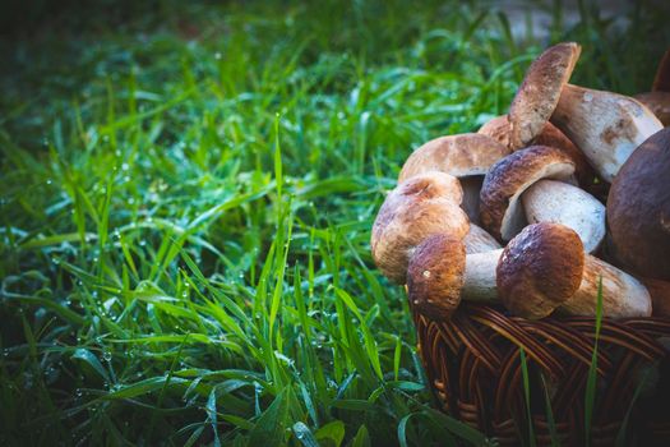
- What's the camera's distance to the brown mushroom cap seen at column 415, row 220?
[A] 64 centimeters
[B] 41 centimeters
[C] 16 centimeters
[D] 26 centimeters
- [A] 64 centimeters
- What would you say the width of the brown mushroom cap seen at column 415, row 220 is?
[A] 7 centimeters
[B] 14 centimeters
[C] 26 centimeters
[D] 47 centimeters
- [A] 7 centimeters
